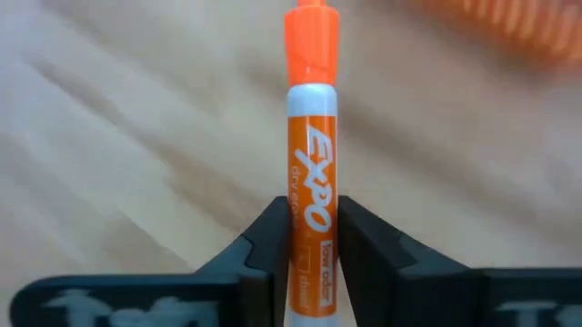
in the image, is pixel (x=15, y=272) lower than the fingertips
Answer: Yes.
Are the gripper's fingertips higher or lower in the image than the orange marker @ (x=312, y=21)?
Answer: Lower.
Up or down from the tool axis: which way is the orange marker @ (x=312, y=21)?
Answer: Up.
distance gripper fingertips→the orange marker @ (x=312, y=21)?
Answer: 6.5 cm.
